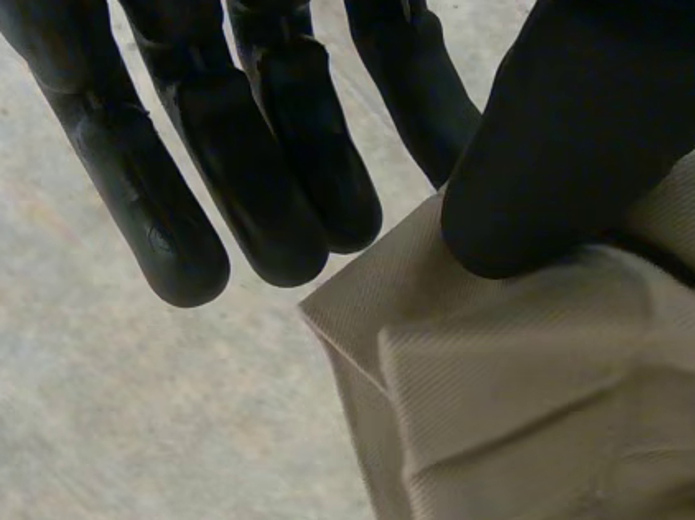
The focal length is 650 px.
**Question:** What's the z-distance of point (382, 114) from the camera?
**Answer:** Depth: 61.6 centimetres.

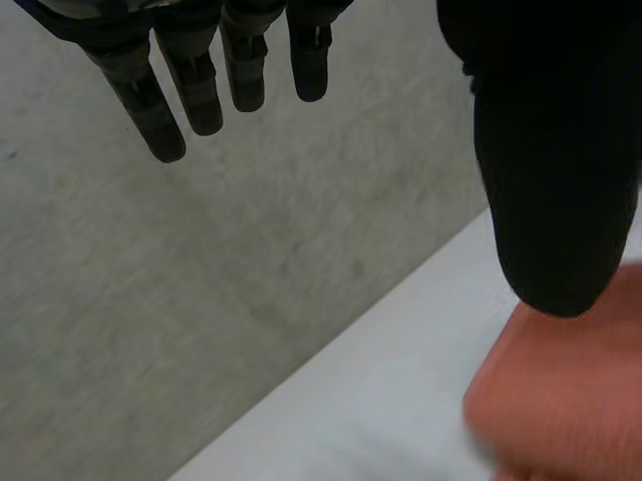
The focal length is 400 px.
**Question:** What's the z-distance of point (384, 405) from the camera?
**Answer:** Depth: 39.6 centimetres.

